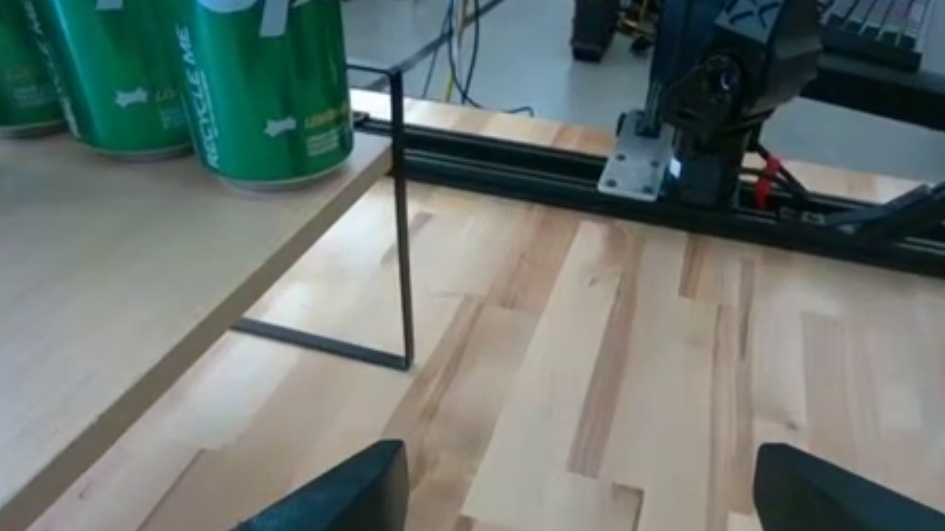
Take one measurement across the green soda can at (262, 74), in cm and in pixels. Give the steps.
Real size ≈ 5.8 cm
Edge pixels: (187, 82), (344, 67)
Size in pixels = sqrt((344 - 187)^2 + (82 - 67)^2) = 158 px
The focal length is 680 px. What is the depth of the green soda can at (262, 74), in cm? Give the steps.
Depth = focal length * real size / size in pixels = 680 * 5.8 / 158 = 25.0 cm
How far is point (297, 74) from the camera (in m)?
0.253
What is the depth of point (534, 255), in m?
0.526
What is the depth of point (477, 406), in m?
0.399
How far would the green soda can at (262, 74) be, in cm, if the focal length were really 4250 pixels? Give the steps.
Depth = focal length * real size / size in pixels = 4250 * 5.8 / 158 = 156.0 cm
